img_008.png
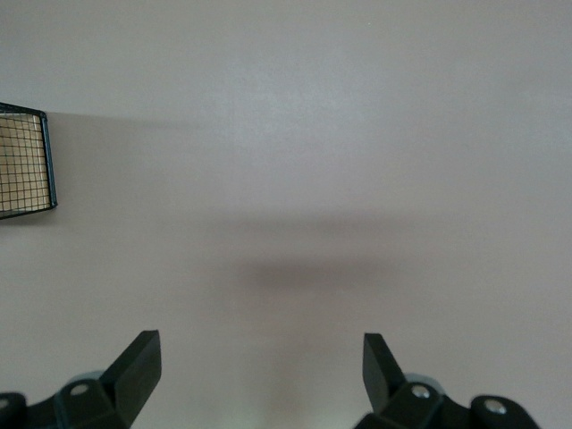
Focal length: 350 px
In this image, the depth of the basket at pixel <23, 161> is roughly 21 inches.
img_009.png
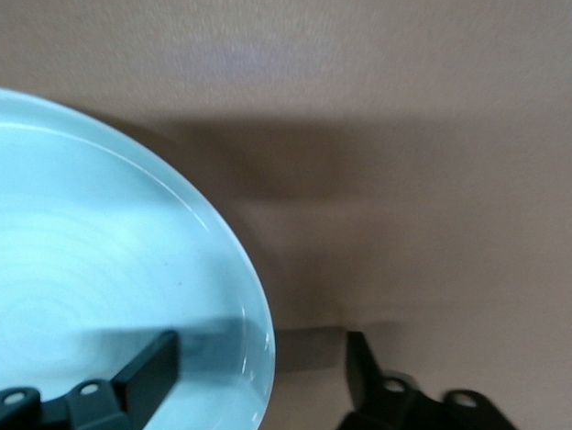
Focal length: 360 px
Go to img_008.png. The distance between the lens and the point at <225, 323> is 24 inches.
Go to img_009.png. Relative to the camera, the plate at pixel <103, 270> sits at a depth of 6 inches.
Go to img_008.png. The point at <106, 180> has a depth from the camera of 23 inches.
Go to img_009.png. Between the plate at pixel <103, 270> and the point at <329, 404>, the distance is 5 inches.
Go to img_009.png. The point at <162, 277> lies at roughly 6 inches from the camera.
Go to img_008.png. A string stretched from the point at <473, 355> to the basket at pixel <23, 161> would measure 32 inches.
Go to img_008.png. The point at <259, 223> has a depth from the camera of 23 inches.
